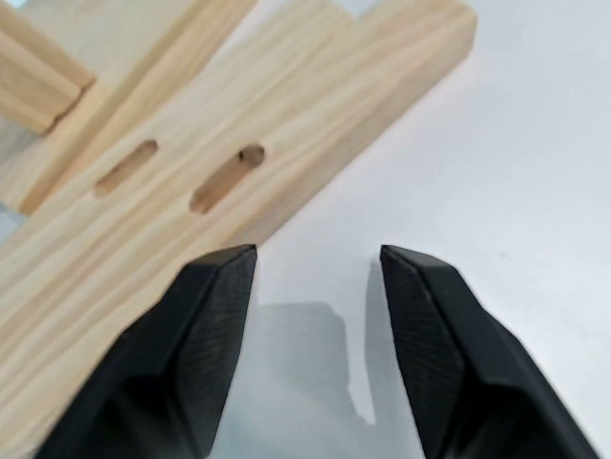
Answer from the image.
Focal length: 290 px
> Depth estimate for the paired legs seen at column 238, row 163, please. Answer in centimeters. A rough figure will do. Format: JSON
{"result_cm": 11}
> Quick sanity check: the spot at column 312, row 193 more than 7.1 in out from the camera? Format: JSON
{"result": false}
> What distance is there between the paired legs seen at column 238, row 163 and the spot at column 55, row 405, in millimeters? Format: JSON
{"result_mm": 100}
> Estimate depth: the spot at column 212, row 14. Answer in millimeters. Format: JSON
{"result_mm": 157}
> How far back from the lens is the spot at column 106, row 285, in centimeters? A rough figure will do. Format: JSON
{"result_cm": 10}
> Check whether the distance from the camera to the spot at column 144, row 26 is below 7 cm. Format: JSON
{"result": false}
